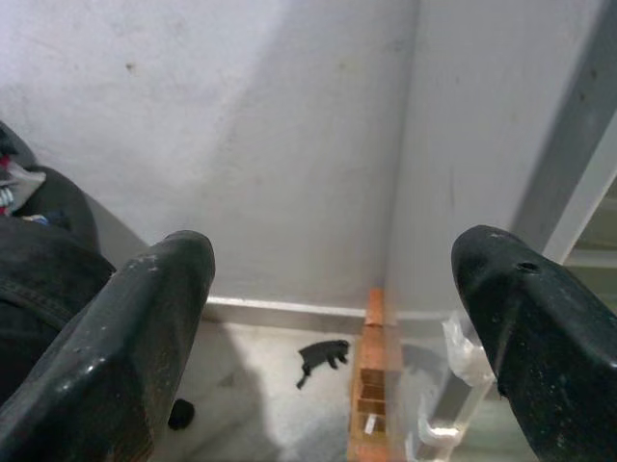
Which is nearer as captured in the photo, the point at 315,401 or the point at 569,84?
the point at 569,84

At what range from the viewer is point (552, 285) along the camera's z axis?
2.65 inches

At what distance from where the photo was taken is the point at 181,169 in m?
0.717

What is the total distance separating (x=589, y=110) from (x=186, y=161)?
661mm

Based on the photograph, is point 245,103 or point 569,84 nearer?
point 569,84

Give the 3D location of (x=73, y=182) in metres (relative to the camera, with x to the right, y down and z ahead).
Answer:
(-0.468, -0.099, 0.760)

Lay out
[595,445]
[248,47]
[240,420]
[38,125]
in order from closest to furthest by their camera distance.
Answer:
[595,445]
[248,47]
[38,125]
[240,420]

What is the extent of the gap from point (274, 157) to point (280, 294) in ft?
1.182

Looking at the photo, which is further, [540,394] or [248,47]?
[248,47]

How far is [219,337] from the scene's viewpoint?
37.63 inches

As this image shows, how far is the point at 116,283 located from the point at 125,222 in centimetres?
83.8

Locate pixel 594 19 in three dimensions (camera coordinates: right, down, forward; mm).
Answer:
(86, -65, 117)

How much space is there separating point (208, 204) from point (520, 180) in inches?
26.23

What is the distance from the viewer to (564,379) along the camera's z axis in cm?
6.1

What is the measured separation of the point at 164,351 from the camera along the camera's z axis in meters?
0.068

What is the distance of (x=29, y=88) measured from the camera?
64.4 cm

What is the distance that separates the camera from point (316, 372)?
881 millimetres

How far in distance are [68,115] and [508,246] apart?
776mm

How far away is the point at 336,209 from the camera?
0.733 m

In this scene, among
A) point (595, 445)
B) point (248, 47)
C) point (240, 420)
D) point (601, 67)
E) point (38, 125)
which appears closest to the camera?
point (595, 445)

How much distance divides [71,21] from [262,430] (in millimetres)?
806

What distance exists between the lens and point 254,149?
67.0 centimetres

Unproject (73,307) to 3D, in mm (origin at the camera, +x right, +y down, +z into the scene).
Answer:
(-298, 94, 484)
